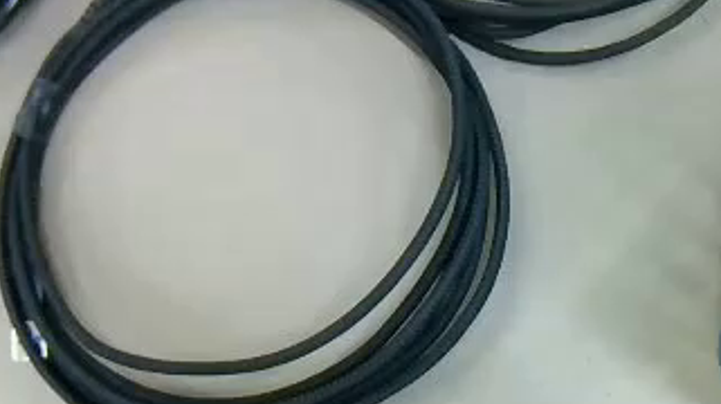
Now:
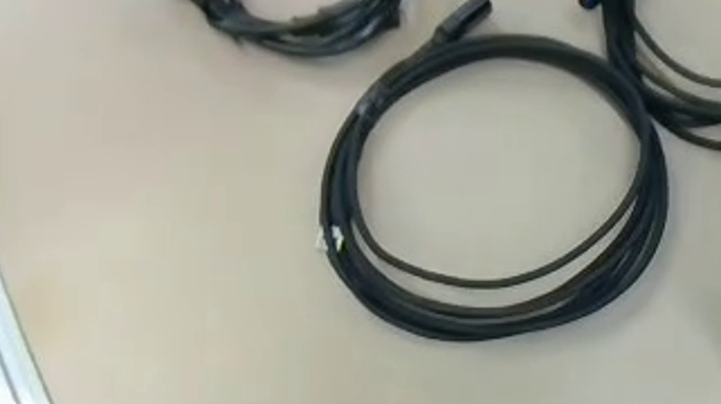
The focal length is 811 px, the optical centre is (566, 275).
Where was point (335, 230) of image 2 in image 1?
[33, 328]
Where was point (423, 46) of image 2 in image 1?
[92, 2]
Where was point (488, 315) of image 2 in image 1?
[288, 395]
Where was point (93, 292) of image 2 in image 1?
out of view
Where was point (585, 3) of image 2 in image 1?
out of view
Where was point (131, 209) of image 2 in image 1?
out of view
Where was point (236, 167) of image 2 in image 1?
out of view
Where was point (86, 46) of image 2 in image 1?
out of view
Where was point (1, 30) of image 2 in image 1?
out of view
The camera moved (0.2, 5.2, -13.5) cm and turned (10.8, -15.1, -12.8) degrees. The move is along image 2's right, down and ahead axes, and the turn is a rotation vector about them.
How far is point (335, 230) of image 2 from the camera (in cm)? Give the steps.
In image 1: (33, 328)
Lens distortion: too large to triangulate
Depth by eye ≈ 38.2 cm
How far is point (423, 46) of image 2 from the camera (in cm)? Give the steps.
In image 1: (92, 2)
Lens distortion: too large to triangulate
Depth by eye ≈ 42.3 cm
